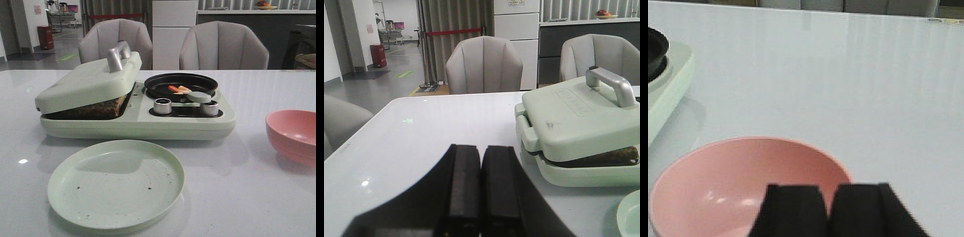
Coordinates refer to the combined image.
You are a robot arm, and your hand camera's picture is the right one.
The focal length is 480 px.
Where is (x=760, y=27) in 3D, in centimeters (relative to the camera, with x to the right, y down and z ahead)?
(-7.8, -15.5, 82.1)

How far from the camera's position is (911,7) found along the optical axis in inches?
46.68

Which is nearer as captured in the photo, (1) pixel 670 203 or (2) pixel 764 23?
(1) pixel 670 203

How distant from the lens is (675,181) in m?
0.367

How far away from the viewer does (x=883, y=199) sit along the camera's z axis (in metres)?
0.101

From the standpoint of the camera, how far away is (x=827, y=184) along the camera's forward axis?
0.360 m

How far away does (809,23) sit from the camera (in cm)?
85.3

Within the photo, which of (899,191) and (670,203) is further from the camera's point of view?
(899,191)

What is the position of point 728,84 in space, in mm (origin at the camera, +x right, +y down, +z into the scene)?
(-97, -43, 612)

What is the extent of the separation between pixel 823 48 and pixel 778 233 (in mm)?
667

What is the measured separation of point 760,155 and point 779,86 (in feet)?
0.790

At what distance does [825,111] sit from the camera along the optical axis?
560mm

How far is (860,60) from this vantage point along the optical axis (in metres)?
0.706

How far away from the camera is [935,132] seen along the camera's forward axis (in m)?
0.530

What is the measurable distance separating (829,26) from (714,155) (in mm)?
521

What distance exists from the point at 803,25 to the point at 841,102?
0.980ft

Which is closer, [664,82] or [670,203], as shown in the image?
[670,203]

